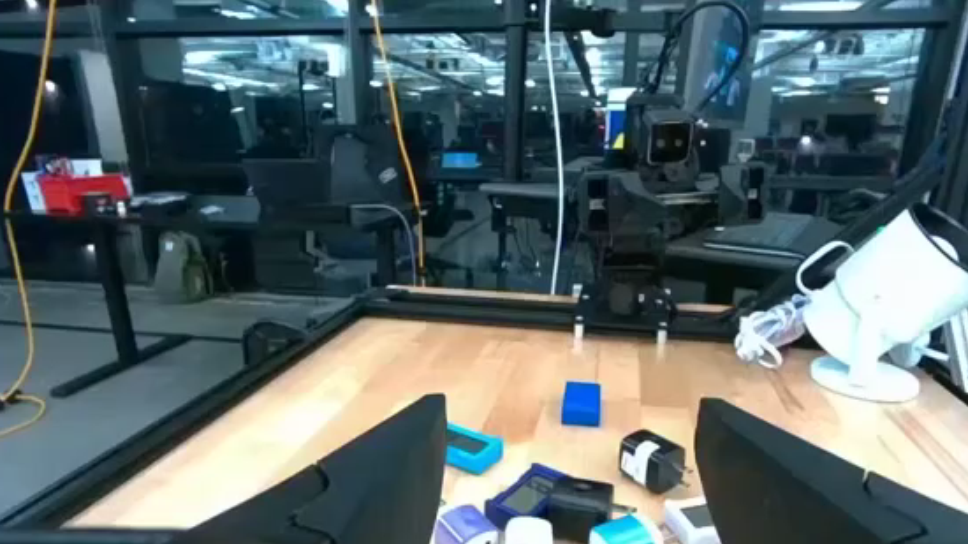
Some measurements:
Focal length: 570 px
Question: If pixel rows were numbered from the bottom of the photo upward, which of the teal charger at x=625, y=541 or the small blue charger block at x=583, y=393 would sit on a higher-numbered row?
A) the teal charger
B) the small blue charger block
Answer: B)

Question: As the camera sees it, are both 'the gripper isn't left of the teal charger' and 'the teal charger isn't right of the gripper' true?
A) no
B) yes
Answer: A)

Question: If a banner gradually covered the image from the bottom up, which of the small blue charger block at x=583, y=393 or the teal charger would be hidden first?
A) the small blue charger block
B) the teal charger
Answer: B)

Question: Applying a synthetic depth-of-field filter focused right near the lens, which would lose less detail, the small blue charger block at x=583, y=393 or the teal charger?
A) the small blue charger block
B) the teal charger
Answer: B)

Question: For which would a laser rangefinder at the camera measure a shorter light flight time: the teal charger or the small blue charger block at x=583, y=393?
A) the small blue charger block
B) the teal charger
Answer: B)

